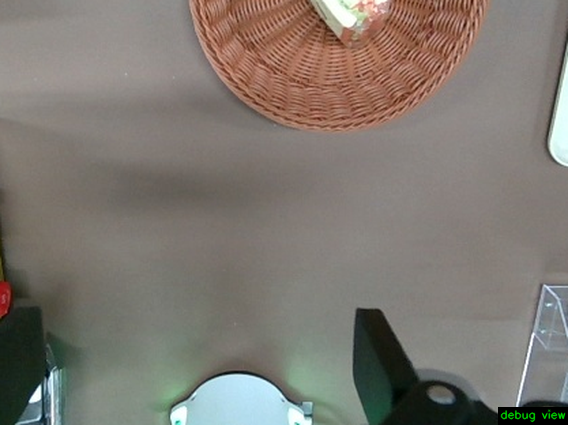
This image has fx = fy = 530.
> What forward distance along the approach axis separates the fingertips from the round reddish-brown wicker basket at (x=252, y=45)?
43.0 cm
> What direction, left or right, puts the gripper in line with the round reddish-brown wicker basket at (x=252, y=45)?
right
